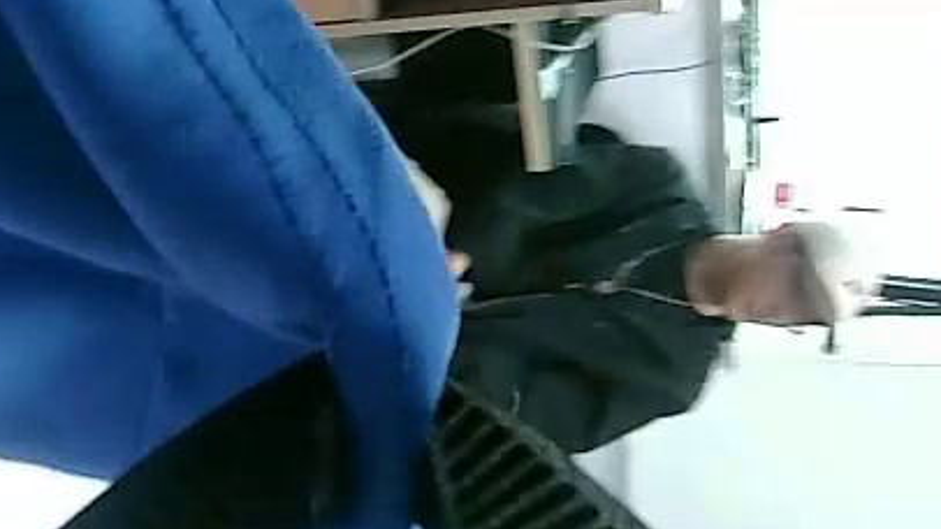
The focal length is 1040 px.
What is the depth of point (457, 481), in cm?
10.9
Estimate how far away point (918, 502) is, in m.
2.772
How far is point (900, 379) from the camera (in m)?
2.729
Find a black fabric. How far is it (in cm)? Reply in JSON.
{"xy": [589, 367], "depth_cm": 166.4}
